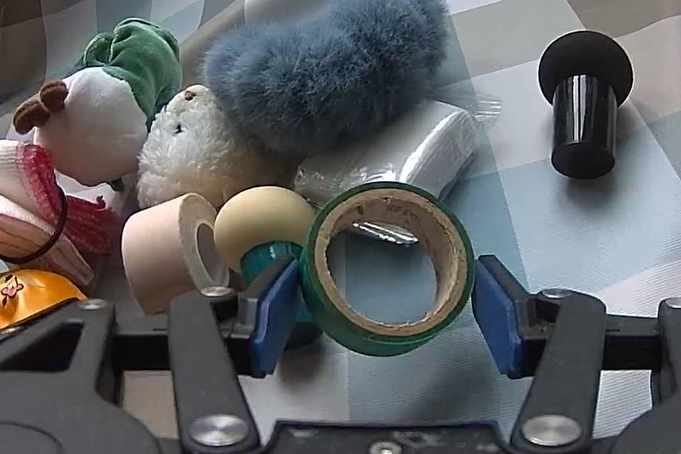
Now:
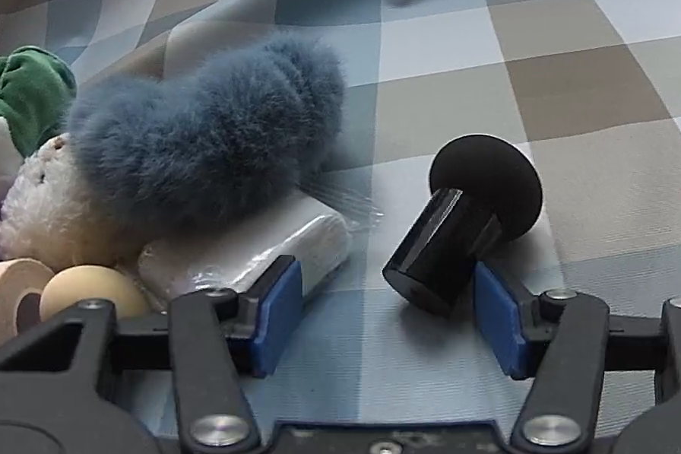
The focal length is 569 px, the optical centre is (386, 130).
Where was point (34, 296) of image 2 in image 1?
[206, 226]
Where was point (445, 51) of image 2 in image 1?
out of view
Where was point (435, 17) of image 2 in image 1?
out of view
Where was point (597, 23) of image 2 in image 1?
out of view
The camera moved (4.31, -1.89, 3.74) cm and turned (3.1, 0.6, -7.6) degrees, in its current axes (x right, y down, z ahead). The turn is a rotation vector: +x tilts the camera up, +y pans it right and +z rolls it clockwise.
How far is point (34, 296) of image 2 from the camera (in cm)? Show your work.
In image 1: (206, 226)
Lens distortion: too large to triangulate
Depth ≈ 15.4 cm
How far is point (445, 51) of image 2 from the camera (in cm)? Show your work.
In image 1: out of view, so can't triangulate
Depth ≈ 28.4 cm
